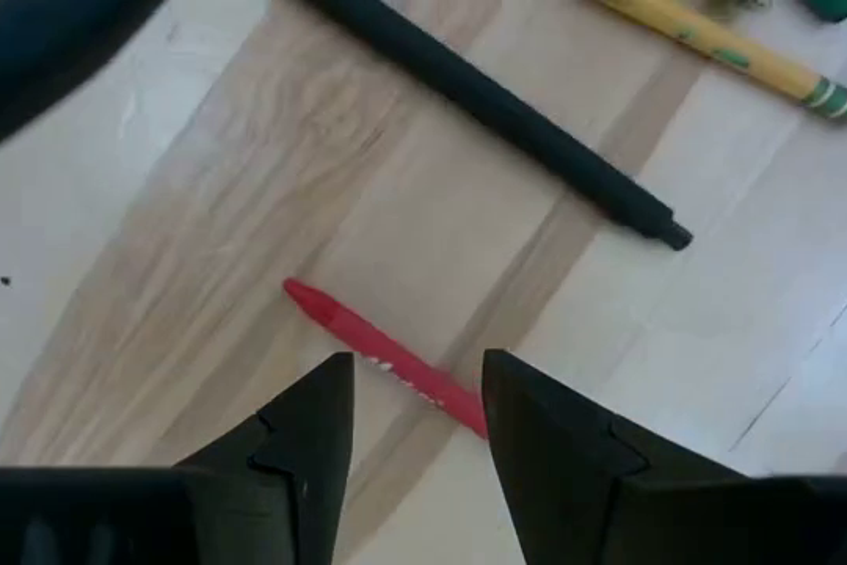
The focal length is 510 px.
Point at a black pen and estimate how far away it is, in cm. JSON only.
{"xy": [498, 113], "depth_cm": 13.0}
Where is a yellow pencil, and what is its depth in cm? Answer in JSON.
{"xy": [736, 61], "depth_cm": 13.9}
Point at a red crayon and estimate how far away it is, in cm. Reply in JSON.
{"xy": [380, 360], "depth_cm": 13.5}
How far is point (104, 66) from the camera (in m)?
0.124
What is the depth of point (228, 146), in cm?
12.9
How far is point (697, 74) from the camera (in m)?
0.141
